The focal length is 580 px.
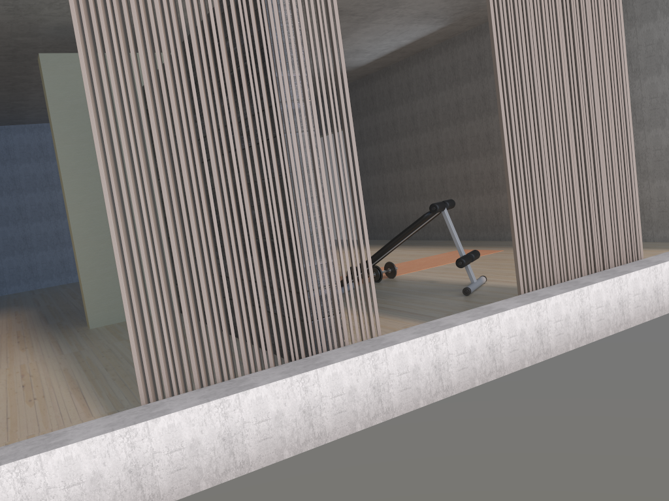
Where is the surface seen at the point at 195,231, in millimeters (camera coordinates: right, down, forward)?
(-543, -73, 2265)

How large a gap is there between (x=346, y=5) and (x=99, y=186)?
299 centimetres

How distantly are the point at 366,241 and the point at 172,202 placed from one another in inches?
35.0

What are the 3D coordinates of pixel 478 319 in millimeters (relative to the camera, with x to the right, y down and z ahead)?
(679, 325, 2730)

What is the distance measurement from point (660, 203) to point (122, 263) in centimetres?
538

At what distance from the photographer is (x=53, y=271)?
996cm

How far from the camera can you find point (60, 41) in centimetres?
567

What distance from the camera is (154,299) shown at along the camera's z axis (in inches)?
87.2

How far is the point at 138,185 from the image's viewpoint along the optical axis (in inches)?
85.0

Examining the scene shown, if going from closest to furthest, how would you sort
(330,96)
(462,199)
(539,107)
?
(330,96) < (539,107) < (462,199)

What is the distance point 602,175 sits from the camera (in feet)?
11.4

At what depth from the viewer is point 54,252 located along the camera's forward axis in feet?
32.7

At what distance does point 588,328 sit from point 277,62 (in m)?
2.13

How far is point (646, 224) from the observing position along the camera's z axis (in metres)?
5.87

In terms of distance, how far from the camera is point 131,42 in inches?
84.0

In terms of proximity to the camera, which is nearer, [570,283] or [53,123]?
[570,283]

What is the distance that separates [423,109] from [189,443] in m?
7.26

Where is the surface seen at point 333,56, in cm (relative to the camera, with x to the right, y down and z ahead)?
(0, -87, 260)

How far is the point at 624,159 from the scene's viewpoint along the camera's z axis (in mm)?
3584

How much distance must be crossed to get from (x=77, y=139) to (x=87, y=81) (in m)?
3.57

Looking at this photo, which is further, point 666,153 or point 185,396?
point 666,153

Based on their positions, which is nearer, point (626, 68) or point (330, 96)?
point (330, 96)

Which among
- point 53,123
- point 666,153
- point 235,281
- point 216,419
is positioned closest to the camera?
point 216,419
